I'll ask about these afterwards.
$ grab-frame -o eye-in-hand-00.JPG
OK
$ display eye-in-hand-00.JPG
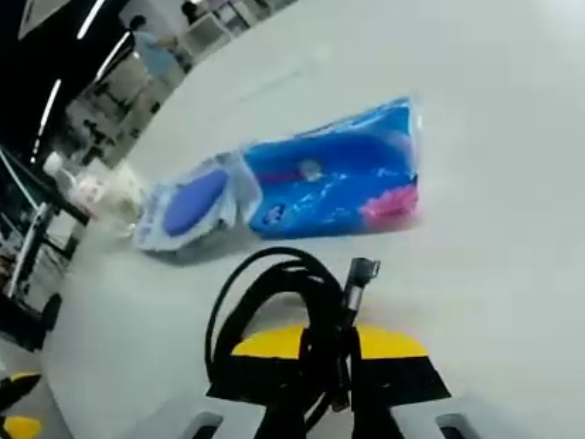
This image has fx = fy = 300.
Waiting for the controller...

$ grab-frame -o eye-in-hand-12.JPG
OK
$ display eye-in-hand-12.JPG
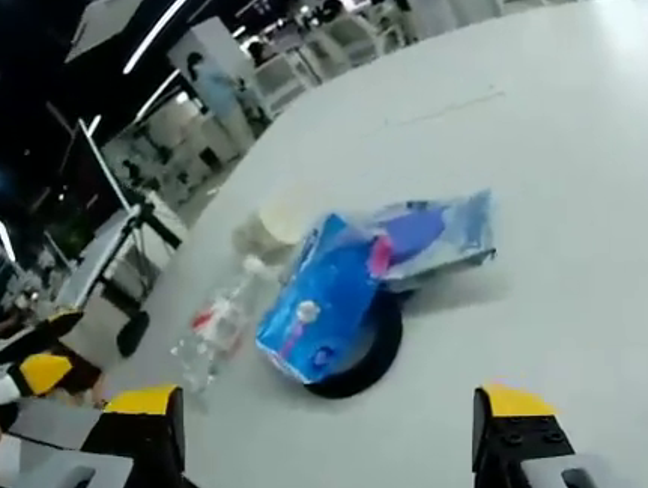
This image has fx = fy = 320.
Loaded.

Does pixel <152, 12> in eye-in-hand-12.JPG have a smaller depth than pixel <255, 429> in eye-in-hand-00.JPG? no
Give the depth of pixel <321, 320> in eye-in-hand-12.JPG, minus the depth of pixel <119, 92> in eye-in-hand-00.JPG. -3.893 m
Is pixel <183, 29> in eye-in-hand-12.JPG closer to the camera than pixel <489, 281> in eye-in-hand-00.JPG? no
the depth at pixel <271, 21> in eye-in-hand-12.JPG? about 2.936 m
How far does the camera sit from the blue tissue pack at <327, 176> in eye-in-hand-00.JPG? about 0.213 m
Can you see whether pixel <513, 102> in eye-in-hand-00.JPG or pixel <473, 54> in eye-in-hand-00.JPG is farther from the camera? pixel <473, 54> in eye-in-hand-00.JPG
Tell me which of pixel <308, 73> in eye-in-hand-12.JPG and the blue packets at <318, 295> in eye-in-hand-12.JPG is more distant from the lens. pixel <308, 73> in eye-in-hand-12.JPG
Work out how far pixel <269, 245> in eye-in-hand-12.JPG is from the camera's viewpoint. about 0.413 m
